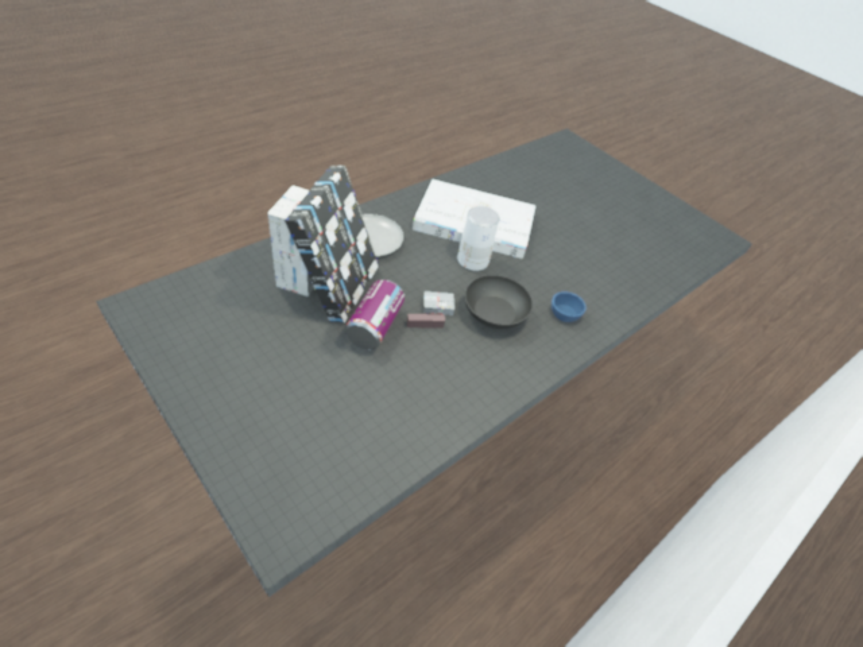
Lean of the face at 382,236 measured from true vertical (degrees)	90 deg
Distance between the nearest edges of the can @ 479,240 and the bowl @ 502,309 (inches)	2.1 inches
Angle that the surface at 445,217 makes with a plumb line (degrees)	90 deg
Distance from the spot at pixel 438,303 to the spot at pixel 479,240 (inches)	6.1 inches
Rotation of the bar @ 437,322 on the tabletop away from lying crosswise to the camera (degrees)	5 deg
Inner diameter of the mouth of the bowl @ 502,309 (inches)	5.0 inches
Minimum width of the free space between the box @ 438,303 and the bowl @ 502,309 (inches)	0.9 inches
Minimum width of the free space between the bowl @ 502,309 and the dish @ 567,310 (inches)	1.8 inches
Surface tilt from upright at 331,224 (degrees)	20 deg
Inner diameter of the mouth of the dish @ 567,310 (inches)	2.4 inches
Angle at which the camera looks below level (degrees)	48 deg
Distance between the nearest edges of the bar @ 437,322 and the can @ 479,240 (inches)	6.3 inches
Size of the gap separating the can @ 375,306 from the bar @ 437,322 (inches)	0.7 inches
